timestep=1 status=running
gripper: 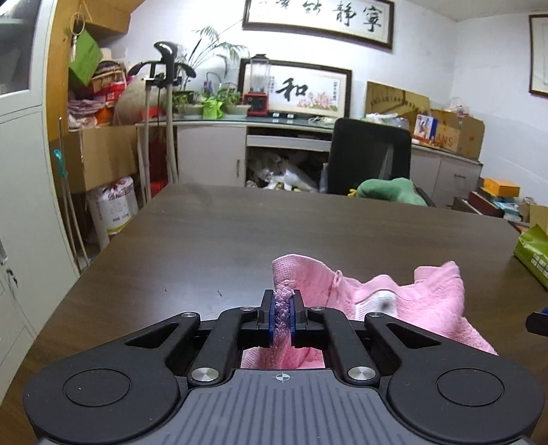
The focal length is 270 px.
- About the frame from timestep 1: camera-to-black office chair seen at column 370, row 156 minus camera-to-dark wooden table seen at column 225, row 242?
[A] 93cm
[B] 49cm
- A
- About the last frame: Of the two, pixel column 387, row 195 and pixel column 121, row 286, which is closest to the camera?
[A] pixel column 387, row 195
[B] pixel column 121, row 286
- B
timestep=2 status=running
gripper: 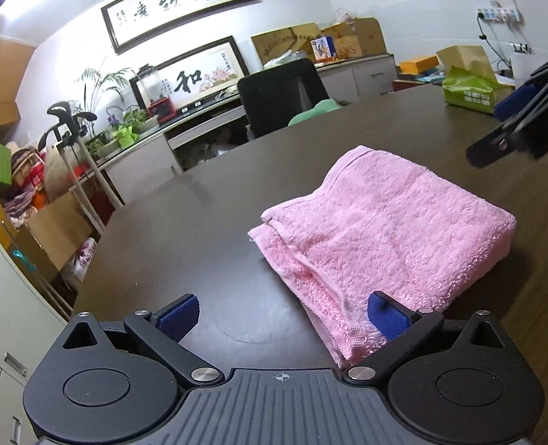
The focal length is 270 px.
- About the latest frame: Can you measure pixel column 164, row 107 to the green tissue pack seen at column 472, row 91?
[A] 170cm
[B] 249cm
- A
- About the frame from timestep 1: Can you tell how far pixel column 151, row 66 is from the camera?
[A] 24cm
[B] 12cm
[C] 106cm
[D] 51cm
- C
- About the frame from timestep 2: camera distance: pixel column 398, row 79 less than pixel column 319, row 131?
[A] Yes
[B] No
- B
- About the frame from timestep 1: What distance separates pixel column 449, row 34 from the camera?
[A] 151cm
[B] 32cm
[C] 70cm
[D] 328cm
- A
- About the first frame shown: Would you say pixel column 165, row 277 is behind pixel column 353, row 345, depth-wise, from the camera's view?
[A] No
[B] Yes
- B
